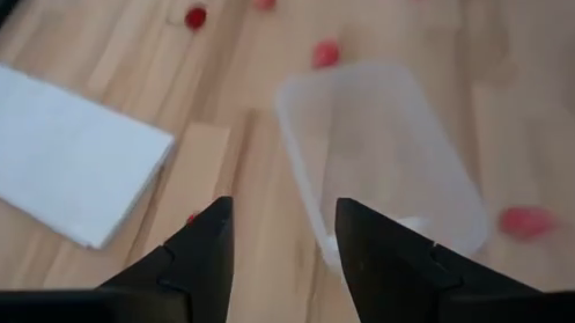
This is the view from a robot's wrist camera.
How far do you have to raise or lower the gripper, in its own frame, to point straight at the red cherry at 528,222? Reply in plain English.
Looks like 10.3cm down.

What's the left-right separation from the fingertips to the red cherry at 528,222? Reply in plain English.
Should be 21.6cm right.

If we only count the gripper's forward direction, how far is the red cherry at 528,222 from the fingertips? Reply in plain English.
Around 17.1cm to go.

